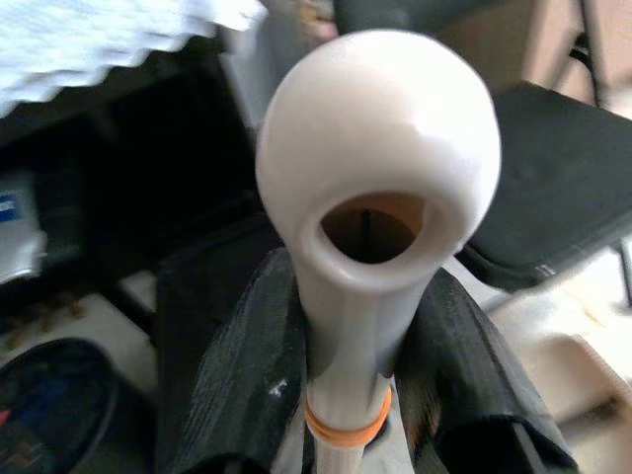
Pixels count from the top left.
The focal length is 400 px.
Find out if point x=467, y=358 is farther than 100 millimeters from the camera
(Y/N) N
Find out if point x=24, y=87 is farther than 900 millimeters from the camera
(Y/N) N
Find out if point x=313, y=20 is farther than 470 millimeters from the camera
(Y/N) Y
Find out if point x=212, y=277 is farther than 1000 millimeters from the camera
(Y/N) N
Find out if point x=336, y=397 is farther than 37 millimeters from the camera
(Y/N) Y
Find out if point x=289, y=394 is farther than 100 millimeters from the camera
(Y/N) N
